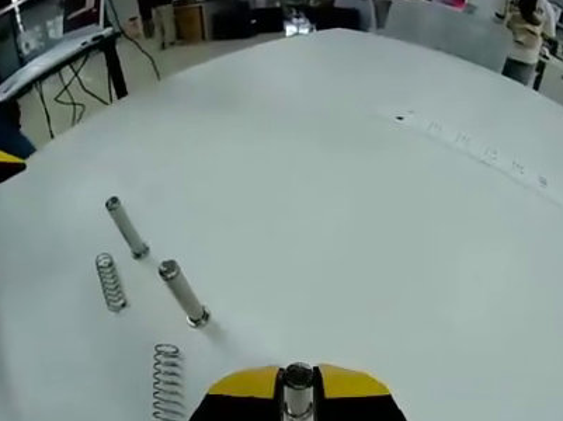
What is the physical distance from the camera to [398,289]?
0.621ft

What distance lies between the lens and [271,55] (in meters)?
0.640

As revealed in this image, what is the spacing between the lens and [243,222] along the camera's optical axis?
246 mm

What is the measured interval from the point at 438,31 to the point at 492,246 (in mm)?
952

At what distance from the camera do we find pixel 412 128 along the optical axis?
0.358 meters

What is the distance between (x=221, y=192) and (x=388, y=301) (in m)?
0.176

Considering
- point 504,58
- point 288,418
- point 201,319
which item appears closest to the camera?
point 288,418

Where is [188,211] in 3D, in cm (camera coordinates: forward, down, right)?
(26.2, 0.0, -8.4)

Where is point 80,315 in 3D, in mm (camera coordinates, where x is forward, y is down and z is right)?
(185, 78, -160)

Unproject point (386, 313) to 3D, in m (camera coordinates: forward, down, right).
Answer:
(0.177, 0.066, 0.069)

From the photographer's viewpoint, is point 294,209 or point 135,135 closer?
point 294,209

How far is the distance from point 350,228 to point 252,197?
9.2 centimetres

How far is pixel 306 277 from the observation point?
204 millimetres

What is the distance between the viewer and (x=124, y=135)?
0.395 metres

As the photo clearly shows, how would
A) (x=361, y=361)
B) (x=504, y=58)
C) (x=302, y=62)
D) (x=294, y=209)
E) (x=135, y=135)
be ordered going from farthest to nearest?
(x=504, y=58), (x=302, y=62), (x=135, y=135), (x=294, y=209), (x=361, y=361)

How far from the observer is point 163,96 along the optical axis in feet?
1.631

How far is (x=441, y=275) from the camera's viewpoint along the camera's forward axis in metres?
0.194

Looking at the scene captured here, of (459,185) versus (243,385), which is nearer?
(243,385)

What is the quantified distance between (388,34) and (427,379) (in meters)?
1.175

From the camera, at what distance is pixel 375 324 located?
0.172m

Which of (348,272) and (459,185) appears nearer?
(348,272)

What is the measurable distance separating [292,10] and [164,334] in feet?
17.280

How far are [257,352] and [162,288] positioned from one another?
88 millimetres
